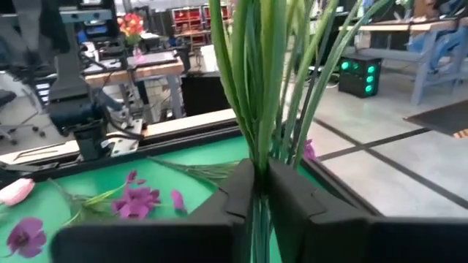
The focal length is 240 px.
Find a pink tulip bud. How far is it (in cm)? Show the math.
Position in the image: (13, 193)
Endpoints: (12, 183), (22, 200)
Apparent size = sqrt((22 - 12)**2 + (200 - 183)**2) = 20 px
True size ~ 3.4 cm
Depth = focal length * true size / apparent size = 240 * 3.4 / 20 = 40.8 cm
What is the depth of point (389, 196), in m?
1.40
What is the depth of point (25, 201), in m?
0.39
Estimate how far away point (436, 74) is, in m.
2.67
